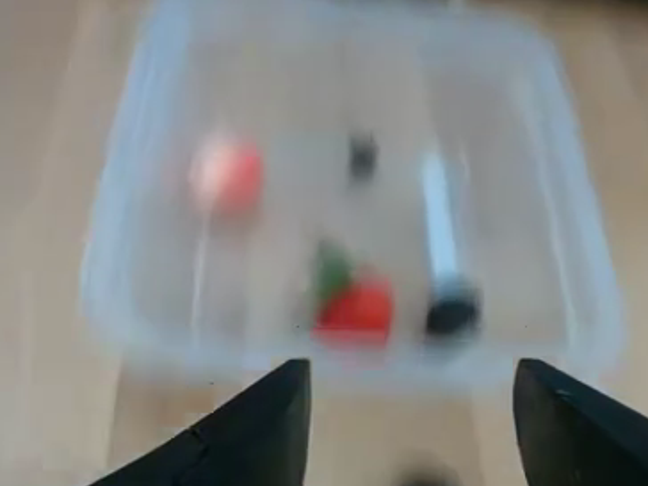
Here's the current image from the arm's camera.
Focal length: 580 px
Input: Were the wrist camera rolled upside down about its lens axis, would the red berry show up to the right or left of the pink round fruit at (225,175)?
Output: left
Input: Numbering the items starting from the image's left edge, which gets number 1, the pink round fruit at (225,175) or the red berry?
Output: the pink round fruit
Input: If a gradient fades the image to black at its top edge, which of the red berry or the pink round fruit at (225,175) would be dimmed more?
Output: the pink round fruit
